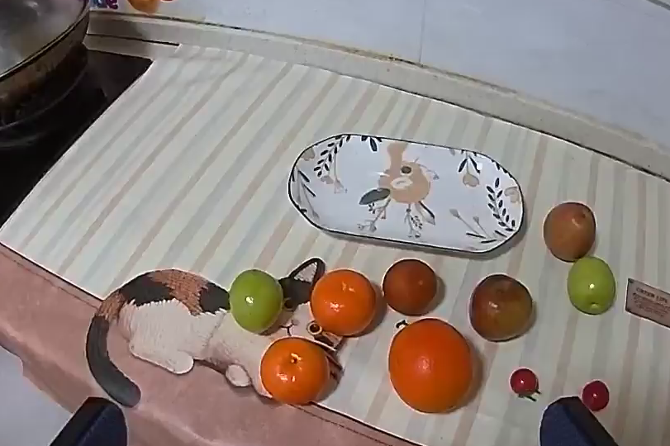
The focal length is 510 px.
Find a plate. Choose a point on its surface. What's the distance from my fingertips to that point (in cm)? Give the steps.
Where the fingertips would meet: at (330, 384), depth ≈ 13.1 cm
Plate: at (389, 189), depth ≈ 60.9 cm
Ahead = object depth − fingertip depth = 60.9 − 13.1 = 47.8 cm
Right of the fingertips ≈ 7.1 cm
Down from the fingertips ≈ -11.1 cm
Straight-line distance = √(ahead² + right² + down²) = √(47.8² + 7.1² + (-11.1)²) = 49.6 cm
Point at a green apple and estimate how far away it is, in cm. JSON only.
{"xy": [591, 286], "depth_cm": 48.8}
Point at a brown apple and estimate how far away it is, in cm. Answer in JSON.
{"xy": [567, 230], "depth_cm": 52.1}
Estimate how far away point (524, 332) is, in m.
0.506
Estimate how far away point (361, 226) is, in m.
0.577
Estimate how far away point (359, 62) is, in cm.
72.3
